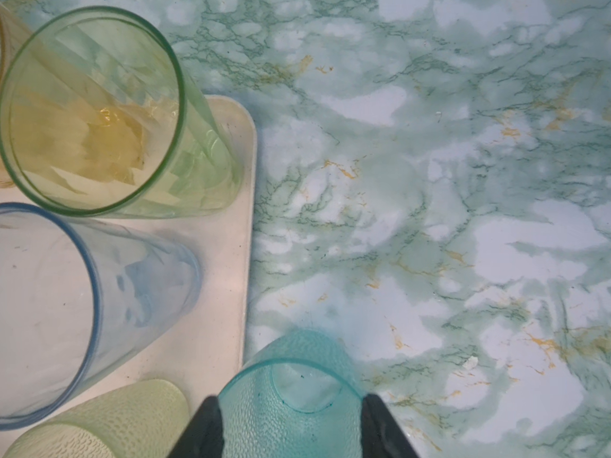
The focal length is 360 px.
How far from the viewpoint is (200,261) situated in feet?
0.900

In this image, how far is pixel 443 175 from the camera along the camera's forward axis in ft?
0.901

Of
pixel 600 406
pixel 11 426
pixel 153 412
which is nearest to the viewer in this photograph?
pixel 11 426

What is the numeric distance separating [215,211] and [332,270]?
9.7 cm

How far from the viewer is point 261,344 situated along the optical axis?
270mm

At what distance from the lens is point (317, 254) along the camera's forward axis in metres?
0.273

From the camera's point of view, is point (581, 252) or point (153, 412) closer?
point (153, 412)

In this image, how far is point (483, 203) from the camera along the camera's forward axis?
0.893 ft

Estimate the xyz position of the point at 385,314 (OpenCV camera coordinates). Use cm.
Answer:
(5.8, 5.8, 26.9)

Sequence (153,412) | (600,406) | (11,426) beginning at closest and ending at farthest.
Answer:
(11,426), (153,412), (600,406)

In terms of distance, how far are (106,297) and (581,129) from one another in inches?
12.80

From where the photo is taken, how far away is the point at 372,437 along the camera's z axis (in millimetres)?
86

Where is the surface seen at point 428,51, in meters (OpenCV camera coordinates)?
(0.095, -0.130, 0.281)

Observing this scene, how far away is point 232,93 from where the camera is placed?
283 millimetres

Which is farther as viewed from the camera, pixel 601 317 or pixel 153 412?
pixel 601 317

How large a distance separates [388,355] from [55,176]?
9.21 inches

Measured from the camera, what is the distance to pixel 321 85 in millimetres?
281

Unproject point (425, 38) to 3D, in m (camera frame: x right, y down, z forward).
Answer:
(0.093, -0.140, 0.282)

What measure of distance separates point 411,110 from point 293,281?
0.500ft

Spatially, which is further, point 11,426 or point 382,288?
point 382,288

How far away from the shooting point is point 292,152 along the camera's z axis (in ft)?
0.915

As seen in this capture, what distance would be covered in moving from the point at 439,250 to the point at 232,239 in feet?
0.508

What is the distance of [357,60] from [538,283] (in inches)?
8.01
